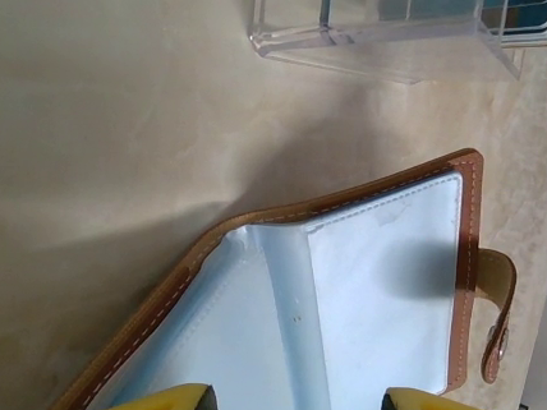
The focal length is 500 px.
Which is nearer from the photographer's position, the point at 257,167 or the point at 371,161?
the point at 257,167

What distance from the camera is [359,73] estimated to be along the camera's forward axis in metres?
0.17

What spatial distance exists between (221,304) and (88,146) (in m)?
0.04

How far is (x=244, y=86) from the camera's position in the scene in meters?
0.13

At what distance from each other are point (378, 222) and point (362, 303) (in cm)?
2.5

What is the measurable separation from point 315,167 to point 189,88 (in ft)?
0.19

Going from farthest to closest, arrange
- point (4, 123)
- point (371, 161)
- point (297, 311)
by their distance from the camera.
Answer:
point (371, 161) → point (297, 311) → point (4, 123)

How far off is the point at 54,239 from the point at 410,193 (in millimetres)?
94

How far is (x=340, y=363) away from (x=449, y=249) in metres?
0.05

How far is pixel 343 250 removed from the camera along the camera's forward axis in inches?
5.36

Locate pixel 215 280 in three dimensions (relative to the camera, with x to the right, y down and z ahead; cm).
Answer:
(-1.3, 1.7, 11.5)

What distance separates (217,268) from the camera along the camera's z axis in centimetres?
11.8

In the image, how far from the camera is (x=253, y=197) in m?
0.14

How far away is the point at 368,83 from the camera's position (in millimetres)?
177

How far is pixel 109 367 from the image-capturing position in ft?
0.31

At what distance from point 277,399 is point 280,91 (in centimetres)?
8.8

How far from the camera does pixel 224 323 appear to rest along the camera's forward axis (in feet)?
0.38

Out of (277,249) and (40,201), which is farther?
(277,249)

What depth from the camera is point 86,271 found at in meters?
0.10

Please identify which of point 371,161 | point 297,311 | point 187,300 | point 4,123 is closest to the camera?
point 4,123

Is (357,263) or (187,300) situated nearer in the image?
(187,300)

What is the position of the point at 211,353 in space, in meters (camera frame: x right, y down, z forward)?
(-0.014, 0.034, 0.113)

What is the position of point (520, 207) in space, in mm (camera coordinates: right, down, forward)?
(197, 2, 392)
